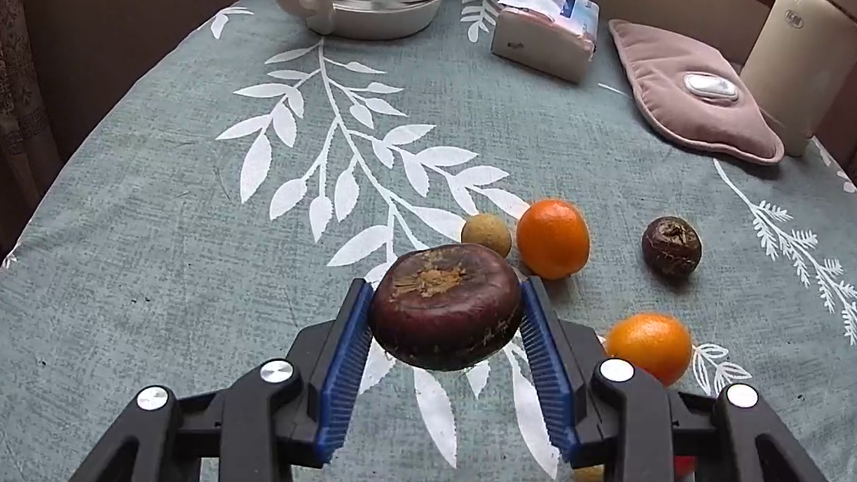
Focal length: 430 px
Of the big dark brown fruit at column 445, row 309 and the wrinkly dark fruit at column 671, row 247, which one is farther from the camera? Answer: wrinkly dark fruit
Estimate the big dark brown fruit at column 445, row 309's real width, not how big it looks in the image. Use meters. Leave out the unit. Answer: 0.039
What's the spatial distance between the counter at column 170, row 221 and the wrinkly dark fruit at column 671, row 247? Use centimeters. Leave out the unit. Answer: 27.8
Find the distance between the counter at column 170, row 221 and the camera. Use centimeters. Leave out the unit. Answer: 19.4
